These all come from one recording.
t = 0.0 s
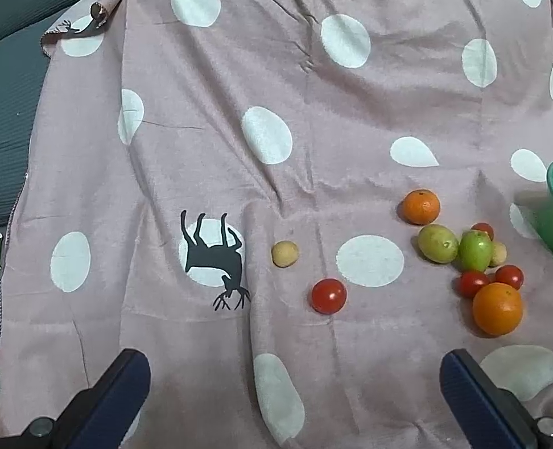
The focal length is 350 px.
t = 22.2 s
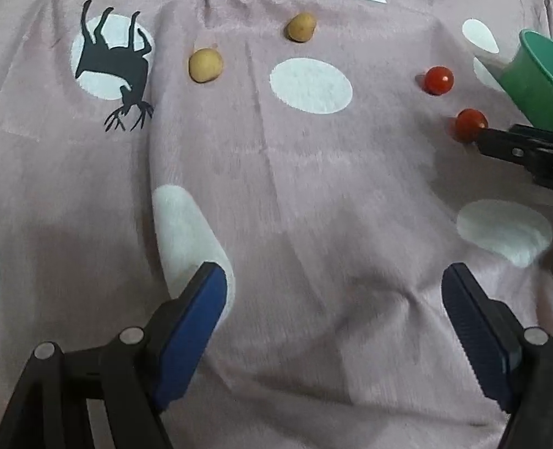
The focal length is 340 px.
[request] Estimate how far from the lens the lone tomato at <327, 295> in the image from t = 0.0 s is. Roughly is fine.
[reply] 285 mm.
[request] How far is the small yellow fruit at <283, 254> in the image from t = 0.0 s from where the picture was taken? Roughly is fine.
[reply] 335 mm.
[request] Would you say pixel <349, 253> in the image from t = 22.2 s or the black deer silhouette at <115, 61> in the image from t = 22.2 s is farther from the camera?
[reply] The black deer silhouette at <115, 61> in the image from t = 22.2 s.
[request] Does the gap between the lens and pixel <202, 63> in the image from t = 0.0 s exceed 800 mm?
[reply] No.
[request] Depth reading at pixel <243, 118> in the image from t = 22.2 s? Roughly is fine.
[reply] 220 mm.
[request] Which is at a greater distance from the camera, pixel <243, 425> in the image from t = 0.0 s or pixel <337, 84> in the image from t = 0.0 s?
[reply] Pixel <337, 84> in the image from t = 0.0 s.
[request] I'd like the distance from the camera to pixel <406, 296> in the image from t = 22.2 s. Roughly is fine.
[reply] 138 mm.
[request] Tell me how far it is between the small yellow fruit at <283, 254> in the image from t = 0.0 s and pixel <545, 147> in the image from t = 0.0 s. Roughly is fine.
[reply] 460 mm.
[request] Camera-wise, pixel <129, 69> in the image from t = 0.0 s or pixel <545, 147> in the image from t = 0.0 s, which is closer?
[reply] Pixel <129, 69> in the image from t = 0.0 s.
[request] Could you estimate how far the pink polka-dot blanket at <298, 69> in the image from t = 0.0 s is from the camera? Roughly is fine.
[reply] 399 mm.
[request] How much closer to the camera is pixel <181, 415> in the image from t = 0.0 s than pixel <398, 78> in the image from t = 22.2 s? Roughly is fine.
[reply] 43 mm.
